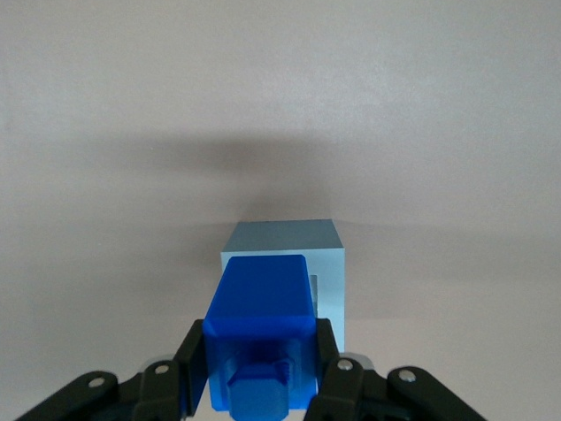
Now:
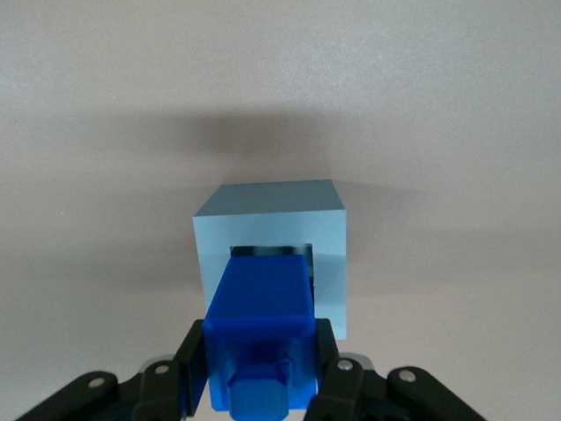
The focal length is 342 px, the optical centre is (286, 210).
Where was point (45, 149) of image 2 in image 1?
[88, 189]
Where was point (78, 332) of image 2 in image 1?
[103, 351]
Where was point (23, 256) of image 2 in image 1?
[60, 281]
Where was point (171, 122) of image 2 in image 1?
[196, 168]
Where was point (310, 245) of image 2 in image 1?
[315, 276]
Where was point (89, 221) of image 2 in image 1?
[121, 251]
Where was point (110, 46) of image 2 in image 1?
[149, 106]
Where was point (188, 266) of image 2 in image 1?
[205, 292]
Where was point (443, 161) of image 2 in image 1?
[427, 204]
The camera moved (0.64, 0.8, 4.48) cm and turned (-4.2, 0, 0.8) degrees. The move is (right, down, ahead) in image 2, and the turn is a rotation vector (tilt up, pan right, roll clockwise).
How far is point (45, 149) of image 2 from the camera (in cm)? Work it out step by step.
In image 1: (88, 189)
Lens distortion: small
With the camera's turn undone = (88, 189) rotated by (4.2, 0, -0.8) degrees = (86, 166)
Disparity in x = 86 − 45 = 41 px
Pixels from centre = 86 − 286 = -200 px
Depth = (focal length × move right − pixels from centre × move ahead) ÷ disparity = (342 × 0.64 − (-200) × 4.48) ÷ 41 = (218.88 − (-896)) ÷ 41 = 1114.88 ÷ 41 = 27.2 cm
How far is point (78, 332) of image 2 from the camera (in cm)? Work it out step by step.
In image 1: (103, 351)
Lens distortion: small
With the camera's turn undone = (103, 351) rotated by (4.2, 0, -0.8) degrees = (110, 325)
Disparity in x = 110 − 78 = 32 px
Pixels from centre = 110 − 286 = -176 px
Depth = (focal length × move right − pixels from centre × move ahead) ÷ disparity = (342 × 0.64 − (-176) × 4.48) ÷ 32 = (218.88 − (-788.48)) ÷ 32 = 1007.36 ÷ 32 = 31.5 cm
